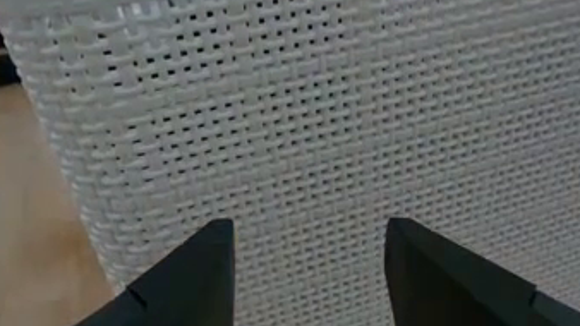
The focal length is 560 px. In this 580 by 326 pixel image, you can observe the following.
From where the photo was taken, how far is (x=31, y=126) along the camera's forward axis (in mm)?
533

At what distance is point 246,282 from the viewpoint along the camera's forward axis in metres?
0.175

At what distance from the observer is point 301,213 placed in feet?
0.555

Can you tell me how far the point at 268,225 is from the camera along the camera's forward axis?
0.167m

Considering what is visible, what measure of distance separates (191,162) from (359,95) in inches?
1.97

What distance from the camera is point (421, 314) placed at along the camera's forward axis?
0.089m

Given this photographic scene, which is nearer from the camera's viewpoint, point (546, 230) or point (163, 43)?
point (163, 43)

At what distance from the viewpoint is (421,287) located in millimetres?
89

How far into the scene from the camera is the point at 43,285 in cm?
33.0

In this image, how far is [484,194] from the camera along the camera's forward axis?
190 mm

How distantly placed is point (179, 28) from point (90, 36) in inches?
0.83

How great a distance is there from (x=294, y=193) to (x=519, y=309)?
0.322 feet

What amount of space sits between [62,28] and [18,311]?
24.4 cm

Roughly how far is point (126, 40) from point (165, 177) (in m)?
0.039

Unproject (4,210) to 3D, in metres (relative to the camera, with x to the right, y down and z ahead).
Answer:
(-0.215, 0.036, 0.406)

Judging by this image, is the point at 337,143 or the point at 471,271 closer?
the point at 471,271

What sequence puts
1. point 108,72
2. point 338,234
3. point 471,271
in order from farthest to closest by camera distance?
point 338,234, point 108,72, point 471,271

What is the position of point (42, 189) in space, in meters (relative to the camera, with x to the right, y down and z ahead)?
(-0.196, 0.021, 0.427)

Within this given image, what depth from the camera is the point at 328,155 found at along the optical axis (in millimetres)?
163

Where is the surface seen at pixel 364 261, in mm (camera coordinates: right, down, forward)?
(24, 32, 186)

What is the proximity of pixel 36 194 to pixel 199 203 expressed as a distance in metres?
0.314

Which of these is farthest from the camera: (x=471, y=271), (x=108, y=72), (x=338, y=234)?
(x=338, y=234)
